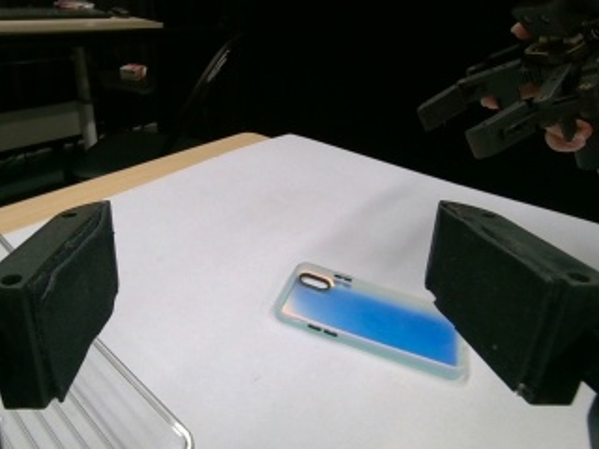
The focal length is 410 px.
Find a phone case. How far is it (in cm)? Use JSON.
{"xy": [386, 322], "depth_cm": 33.3}
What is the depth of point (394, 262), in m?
0.412
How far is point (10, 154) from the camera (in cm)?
206.8
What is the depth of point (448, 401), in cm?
27.2
